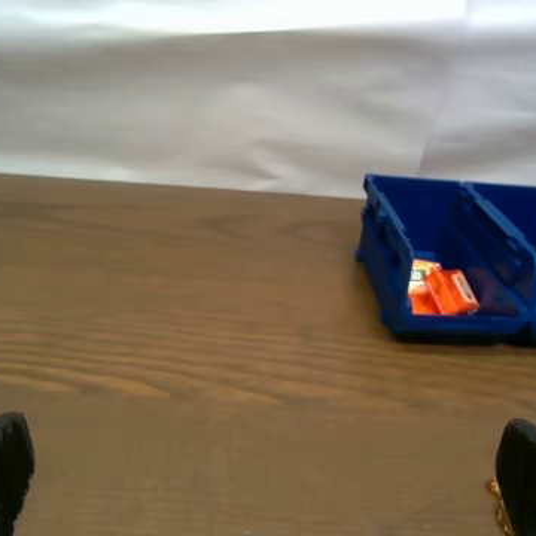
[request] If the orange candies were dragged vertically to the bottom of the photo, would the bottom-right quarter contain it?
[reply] Yes
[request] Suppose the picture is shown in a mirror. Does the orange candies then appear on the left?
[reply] Yes
